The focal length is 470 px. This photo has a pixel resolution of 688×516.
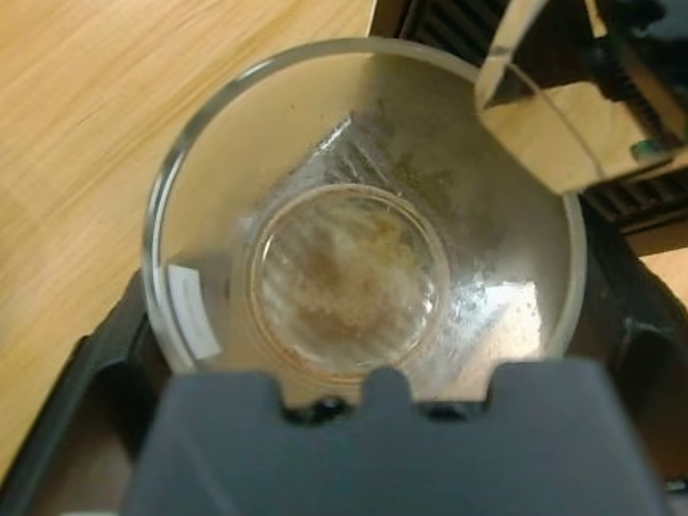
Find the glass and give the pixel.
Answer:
(190, 235)

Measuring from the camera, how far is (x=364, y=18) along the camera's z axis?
204 millimetres

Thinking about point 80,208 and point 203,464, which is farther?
point 80,208

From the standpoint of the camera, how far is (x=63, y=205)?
0.177 metres

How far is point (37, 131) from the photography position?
180 mm

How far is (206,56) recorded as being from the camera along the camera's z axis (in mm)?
193

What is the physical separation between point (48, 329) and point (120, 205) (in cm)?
5.0

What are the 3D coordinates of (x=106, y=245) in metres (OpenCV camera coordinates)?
(-0.086, -0.005, 0.177)

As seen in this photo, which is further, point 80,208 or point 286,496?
point 80,208

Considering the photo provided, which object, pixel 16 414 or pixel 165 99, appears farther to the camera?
pixel 165 99

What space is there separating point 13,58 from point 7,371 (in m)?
0.114

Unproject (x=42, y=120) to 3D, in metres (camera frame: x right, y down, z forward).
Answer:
(-0.111, -0.050, 0.181)

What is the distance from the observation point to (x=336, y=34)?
0.660 ft

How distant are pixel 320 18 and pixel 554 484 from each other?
20.1cm

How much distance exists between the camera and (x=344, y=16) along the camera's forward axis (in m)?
0.203

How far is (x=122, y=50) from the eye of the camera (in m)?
0.189

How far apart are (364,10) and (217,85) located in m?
0.070

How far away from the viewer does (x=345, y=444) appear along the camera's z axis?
0.160 ft
